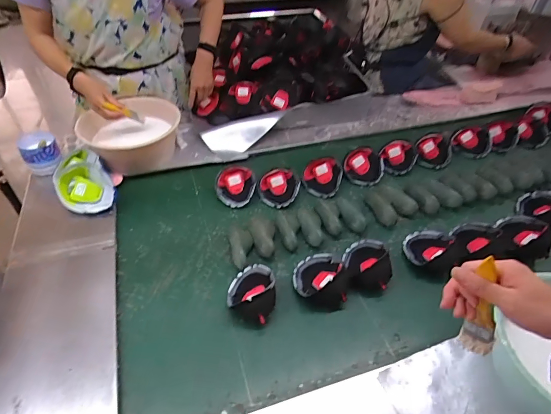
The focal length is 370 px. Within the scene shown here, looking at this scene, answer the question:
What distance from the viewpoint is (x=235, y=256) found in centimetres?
93.9

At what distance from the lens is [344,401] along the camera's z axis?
2.237ft

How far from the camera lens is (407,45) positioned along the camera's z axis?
1508 mm

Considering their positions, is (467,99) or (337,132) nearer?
(337,132)

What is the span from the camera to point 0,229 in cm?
147.8

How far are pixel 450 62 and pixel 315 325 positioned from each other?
146.7 centimetres

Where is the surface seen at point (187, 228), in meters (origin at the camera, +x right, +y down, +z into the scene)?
(-0.244, 0.059, 1.024)

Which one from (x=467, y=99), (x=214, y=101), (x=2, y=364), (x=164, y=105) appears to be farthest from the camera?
(x=467, y=99)

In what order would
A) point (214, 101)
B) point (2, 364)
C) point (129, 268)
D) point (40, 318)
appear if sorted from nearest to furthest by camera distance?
point (2, 364) < point (40, 318) < point (129, 268) < point (214, 101)

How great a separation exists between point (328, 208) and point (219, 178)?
348 mm

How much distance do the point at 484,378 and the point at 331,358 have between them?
28.5 centimetres

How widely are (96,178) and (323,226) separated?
0.648 metres

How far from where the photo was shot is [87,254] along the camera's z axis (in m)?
0.919

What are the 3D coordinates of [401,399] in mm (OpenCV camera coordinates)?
(231, 352, 679)

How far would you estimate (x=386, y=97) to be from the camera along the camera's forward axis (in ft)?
5.134

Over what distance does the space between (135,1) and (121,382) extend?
0.957 m

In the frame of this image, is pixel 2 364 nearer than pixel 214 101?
Yes

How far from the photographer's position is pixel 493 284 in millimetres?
395

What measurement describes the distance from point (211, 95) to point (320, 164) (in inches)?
19.87

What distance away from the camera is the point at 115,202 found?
1.044m

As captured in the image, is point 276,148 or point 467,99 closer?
point 276,148

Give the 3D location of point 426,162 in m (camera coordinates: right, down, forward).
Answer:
(0.512, -0.149, 1.251)

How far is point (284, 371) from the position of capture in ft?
2.431
